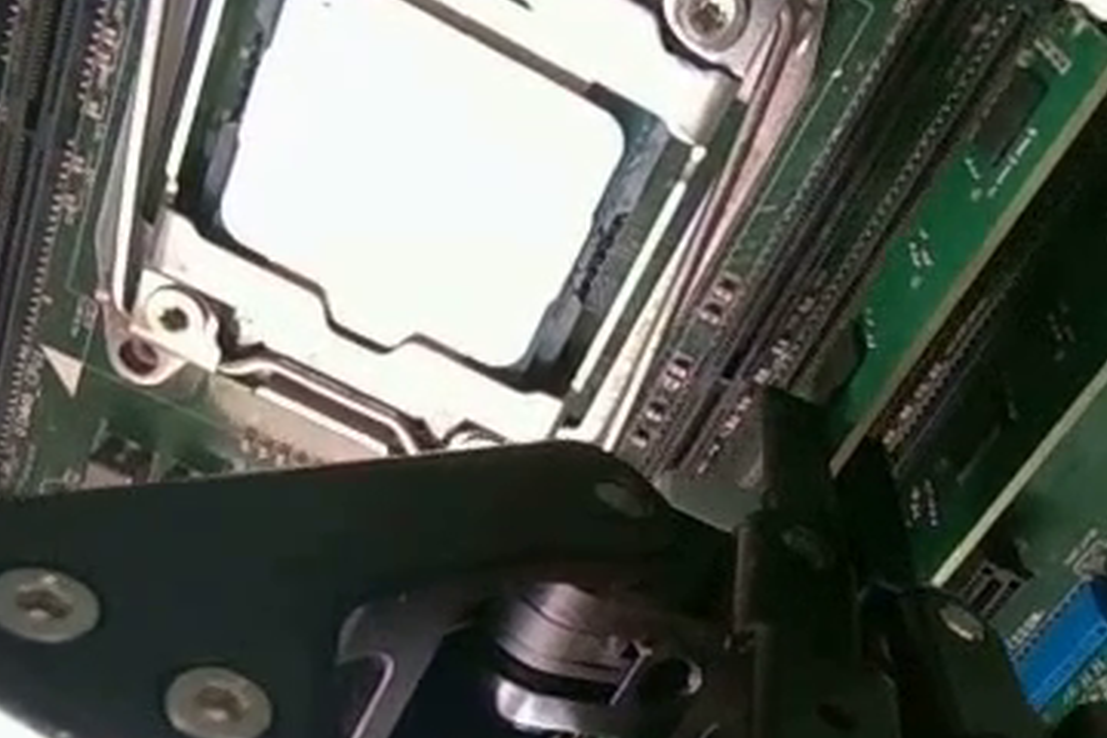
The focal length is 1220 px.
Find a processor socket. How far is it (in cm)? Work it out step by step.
Position in the image: (462, 99)
Endpoints: (142, 60), (749, 193)
Size in the image = sqrt((749 - 142)^2 + (193 - 60)^2) = 621 px
True size: about 7.7 cm
Depth = focal length * true size / size in the image = 1220 * 7.7 / 621 = 15.1 cm
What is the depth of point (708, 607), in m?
0.12
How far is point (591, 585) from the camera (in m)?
0.11
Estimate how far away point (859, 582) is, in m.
0.13
